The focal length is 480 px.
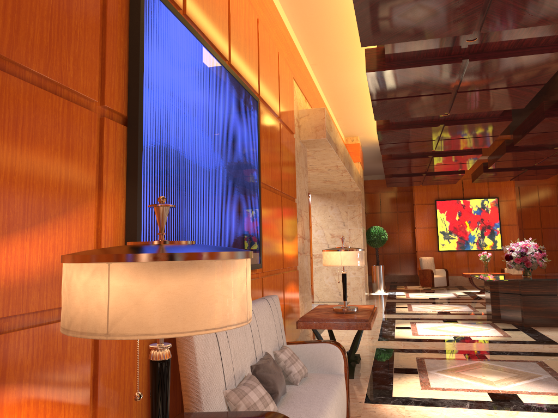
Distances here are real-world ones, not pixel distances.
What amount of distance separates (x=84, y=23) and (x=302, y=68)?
17.0 ft

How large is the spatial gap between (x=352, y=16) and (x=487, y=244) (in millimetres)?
12012

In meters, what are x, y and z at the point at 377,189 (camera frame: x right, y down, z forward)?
(3.89, -0.02, 19.08)

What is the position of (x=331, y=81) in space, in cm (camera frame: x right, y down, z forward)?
(90, -189, 839)

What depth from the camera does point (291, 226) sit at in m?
5.45

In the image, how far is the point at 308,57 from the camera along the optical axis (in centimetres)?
733

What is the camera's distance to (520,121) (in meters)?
11.3

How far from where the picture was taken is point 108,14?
2.08 metres

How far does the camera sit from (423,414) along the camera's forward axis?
370cm

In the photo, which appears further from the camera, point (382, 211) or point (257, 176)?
point (382, 211)

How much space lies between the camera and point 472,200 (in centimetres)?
1603

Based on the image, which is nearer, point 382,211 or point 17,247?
point 17,247

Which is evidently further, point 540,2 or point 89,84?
point 540,2

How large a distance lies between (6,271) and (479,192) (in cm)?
1642

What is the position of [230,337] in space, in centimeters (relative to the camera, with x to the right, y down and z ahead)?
(-25, 78, 255)

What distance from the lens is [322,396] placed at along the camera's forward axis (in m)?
2.94

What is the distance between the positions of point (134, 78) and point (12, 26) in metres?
0.68

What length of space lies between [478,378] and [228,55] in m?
3.81

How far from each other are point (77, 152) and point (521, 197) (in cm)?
1865

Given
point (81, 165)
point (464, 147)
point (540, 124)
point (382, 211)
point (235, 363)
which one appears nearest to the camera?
point (81, 165)

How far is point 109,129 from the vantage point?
2039 mm

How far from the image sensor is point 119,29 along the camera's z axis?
2.16 meters

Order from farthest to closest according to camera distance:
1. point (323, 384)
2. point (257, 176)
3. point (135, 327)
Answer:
point (257, 176) → point (323, 384) → point (135, 327)
